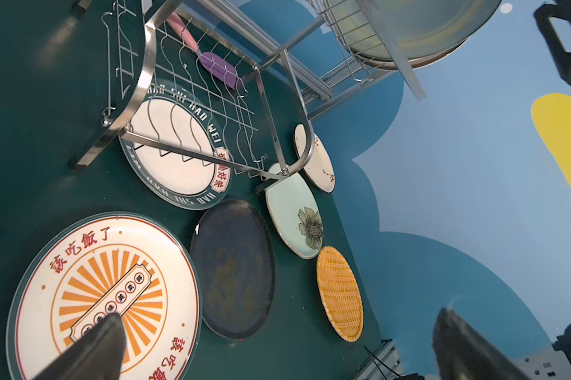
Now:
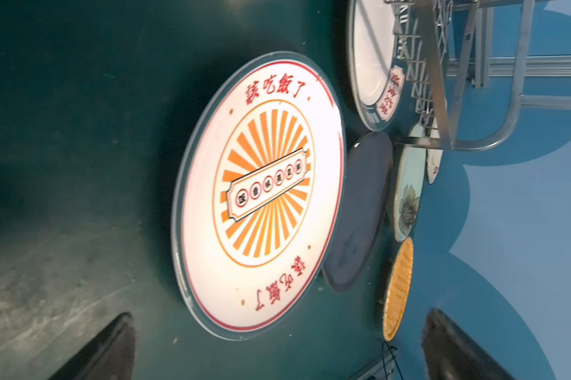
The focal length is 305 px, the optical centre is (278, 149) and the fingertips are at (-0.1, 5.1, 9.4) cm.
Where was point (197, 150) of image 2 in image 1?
[17, 329]
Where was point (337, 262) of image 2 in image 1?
[233, 316]
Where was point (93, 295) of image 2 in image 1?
out of view
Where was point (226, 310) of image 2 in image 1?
out of view
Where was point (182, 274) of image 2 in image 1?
out of view
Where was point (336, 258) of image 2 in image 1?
[229, 314]
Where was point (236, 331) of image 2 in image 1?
out of view
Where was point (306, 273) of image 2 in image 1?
[187, 346]
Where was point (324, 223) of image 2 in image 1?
[189, 300]
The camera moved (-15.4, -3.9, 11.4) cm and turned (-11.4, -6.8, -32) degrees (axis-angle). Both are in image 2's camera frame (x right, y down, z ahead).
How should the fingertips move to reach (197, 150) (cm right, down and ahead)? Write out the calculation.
Same point in image 1: (17, 329)
Lens distortion: small
Corrected for the turn = (17, 329) rotated by (11.4, 6.8, 32) degrees = (51, 116)
Parallax in x = 51 - 197 = -146 px
Pixels from centre = 51 - 278 = -227 px
Depth = (focal length × move right - pixels from centre × move ahead) / parallax = (305 × (-15.4) - (-227) × 11.4) / (-146) = (-4697 - (-2587.8)) / (-146) = -2109.2 / (-146) = 14.4 cm
Right of the camera = (x - centre x) × depth / focal length = (197 - 278) × 14.4 / 305 = -3.8 cm
Down from the camera = (y - centre y) × depth / focal length = (150 - 149) × 14.4 / 305 = 0.0 cm
From the fingertips = (right, down, depth) - fingertips = (-3.8, 0.0, 14.4) - (-0.1, 5.1, 9.4) = (-3.7, -5.1, 5.0) cm
Would closing now pinch that exact spot? no
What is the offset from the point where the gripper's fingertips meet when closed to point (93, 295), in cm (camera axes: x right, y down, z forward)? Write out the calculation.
Same point in image 1: out of view, so can't triangulate
Estimated depth ≈ 13.5 cm
Right of the camera ≈ -8.2 cm
Down from the camera ≈ 6.0 cm
From the fingertips = (right, down, depth) - fingertips = (-8.2, 6.0, 13.5) - (-0.1, 5.1, 9.4) = (-8.1, 0.9, 4.1) cm
Would closing now pinch that exact spot? no
